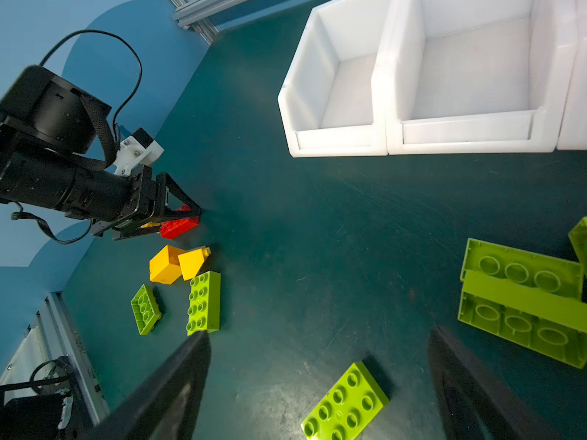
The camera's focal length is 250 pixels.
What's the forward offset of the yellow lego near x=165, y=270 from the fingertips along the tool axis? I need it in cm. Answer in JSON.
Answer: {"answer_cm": 21.2}
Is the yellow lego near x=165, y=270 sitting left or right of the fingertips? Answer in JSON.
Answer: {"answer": "left"}
